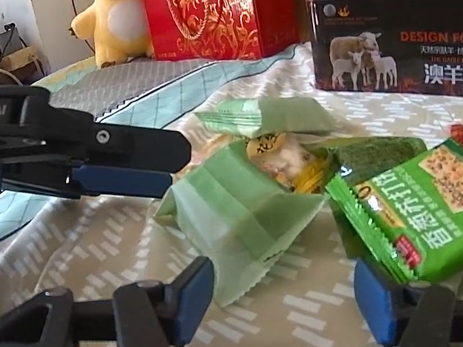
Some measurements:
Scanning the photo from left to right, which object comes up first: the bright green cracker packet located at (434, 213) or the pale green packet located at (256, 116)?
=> the pale green packet
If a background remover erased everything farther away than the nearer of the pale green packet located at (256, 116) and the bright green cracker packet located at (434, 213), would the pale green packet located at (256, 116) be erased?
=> yes
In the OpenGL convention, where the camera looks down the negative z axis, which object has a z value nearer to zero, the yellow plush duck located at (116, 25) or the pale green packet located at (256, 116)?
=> the pale green packet
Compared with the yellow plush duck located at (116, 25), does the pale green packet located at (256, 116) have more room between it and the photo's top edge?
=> yes
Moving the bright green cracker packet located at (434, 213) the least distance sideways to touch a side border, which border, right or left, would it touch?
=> right
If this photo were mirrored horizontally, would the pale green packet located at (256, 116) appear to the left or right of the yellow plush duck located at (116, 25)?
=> left
